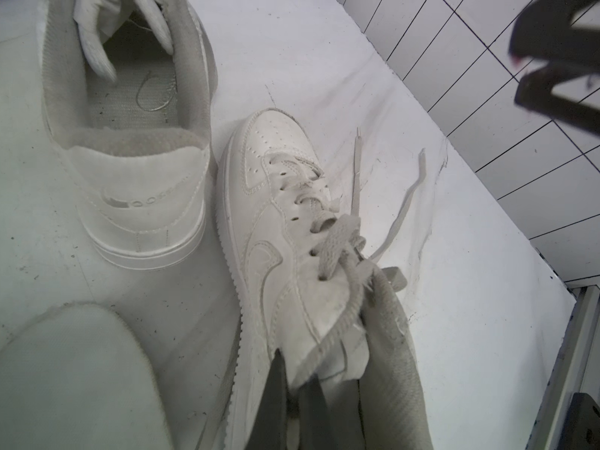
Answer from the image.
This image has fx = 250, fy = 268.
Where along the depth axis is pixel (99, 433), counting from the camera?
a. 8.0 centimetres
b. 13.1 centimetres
b
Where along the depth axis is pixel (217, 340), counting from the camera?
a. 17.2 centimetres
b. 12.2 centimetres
a
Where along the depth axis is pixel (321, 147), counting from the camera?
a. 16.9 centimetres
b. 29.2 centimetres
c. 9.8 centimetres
b
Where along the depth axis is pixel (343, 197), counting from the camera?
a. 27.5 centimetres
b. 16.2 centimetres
a
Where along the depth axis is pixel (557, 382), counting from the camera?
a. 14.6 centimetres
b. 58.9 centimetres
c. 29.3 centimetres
c
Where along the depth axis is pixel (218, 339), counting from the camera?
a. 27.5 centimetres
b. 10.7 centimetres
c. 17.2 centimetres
c
